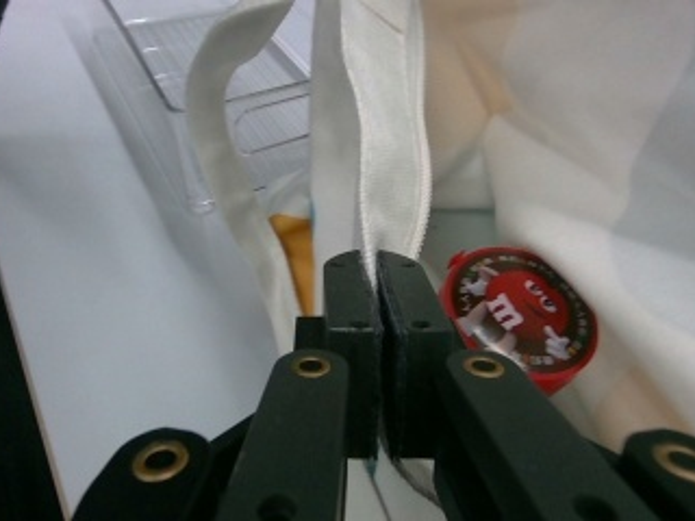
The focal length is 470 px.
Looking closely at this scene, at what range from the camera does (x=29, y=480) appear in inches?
10.33

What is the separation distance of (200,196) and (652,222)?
0.820 feet

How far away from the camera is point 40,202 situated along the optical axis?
0.958ft

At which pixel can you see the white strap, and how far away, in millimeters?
(372, 163), 118 millimeters

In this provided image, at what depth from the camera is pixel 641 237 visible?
200mm

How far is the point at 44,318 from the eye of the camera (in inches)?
9.66

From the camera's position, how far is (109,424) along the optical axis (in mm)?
217

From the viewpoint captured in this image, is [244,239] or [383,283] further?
[244,239]

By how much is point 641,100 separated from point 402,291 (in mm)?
170

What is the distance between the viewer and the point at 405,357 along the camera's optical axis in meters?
0.077

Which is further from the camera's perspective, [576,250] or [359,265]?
[576,250]

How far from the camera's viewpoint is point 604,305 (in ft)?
0.648

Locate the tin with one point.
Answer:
(517, 315)

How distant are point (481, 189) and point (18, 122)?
13.02 inches

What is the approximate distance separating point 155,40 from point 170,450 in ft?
1.510

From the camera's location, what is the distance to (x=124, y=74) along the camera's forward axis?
386mm

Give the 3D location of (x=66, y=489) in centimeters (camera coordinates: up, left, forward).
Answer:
(-10.0, 12.2, 19.9)

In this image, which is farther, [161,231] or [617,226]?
[161,231]

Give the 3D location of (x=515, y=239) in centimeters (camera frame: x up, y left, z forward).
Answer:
(1.0, -8.3, 23.7)
